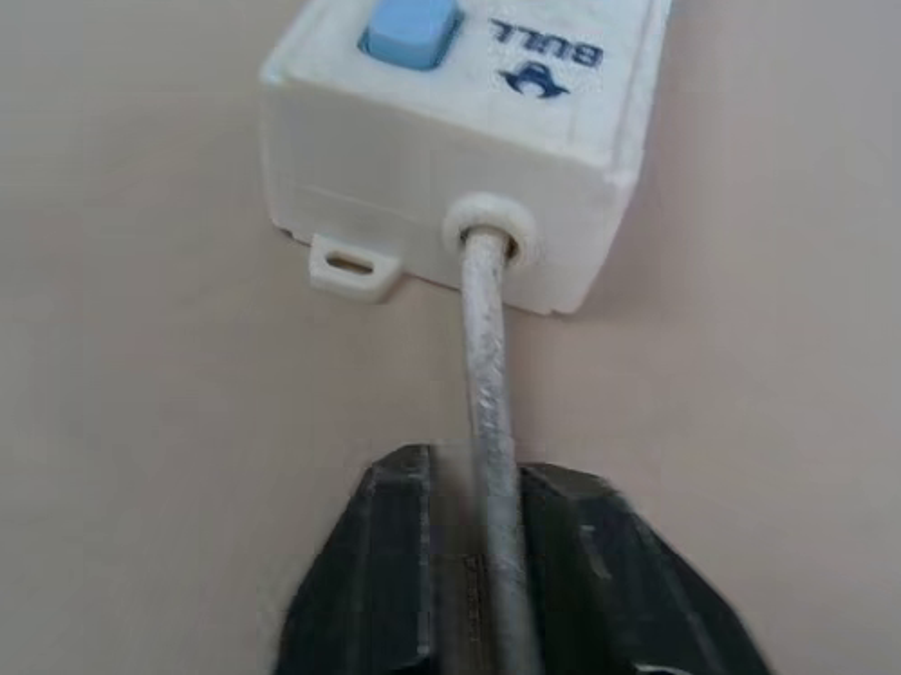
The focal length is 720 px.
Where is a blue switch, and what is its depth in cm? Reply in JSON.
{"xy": [407, 18], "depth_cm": 10.9}
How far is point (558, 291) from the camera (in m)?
0.128
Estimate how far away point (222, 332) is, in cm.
12.8
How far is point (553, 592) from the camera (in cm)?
7.7
